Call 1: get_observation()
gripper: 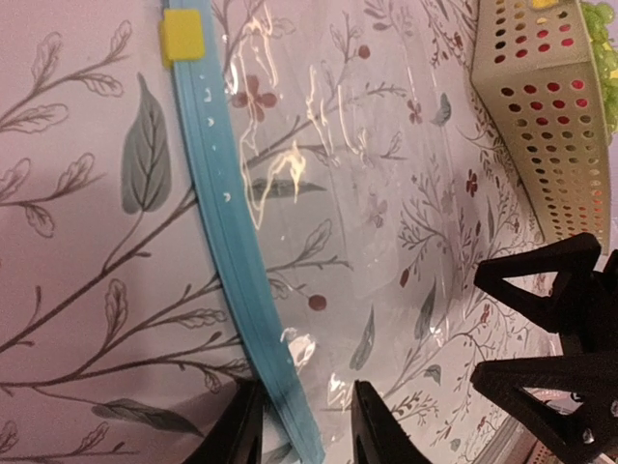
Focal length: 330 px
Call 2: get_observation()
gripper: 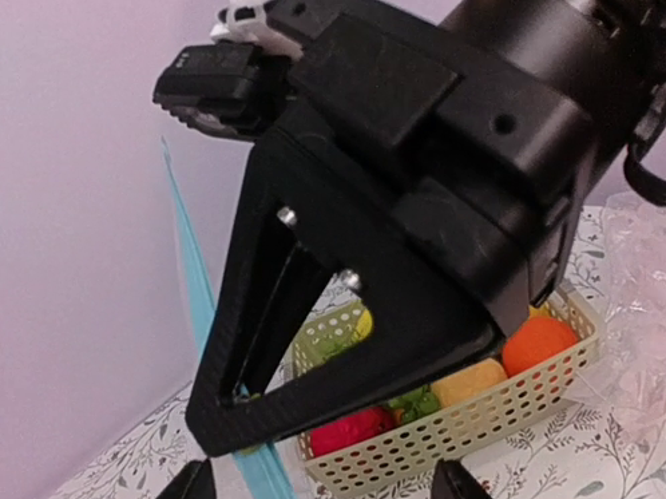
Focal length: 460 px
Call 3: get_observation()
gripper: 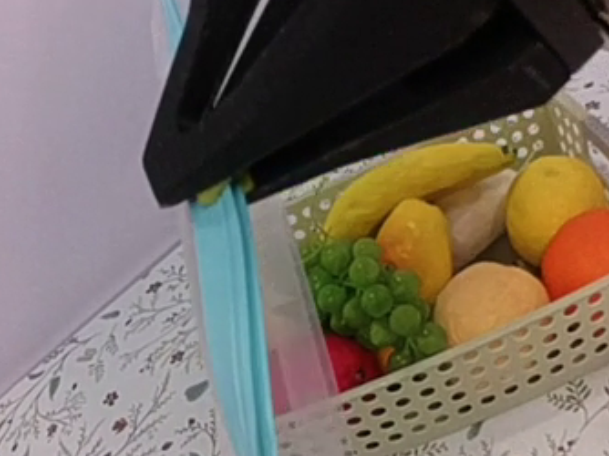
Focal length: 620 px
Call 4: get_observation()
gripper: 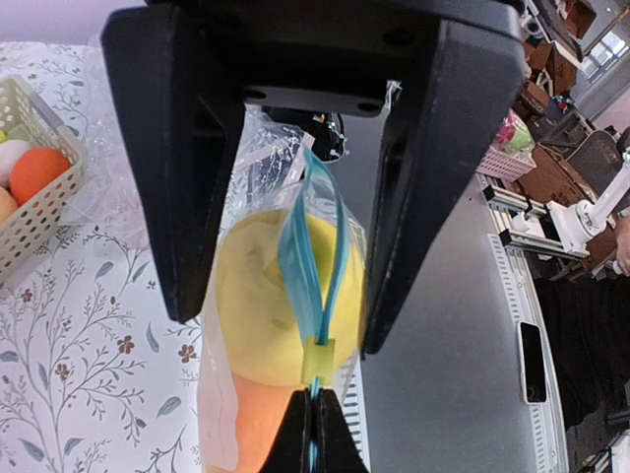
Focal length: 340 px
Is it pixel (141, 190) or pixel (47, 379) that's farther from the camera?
pixel (47, 379)

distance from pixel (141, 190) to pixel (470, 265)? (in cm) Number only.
56.1

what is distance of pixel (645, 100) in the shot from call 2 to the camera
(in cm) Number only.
8.3

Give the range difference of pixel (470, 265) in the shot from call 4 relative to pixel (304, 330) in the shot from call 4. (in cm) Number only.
43.3

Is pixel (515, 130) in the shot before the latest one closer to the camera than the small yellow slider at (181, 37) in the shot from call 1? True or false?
False

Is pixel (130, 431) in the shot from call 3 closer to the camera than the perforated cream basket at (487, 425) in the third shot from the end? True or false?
False

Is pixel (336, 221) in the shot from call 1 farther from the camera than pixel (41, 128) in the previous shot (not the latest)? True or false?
False

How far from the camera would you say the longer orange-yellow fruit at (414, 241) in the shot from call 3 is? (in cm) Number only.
38.6

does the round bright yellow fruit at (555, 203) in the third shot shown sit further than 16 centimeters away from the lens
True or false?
True

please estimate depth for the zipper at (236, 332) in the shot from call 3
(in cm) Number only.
11.0

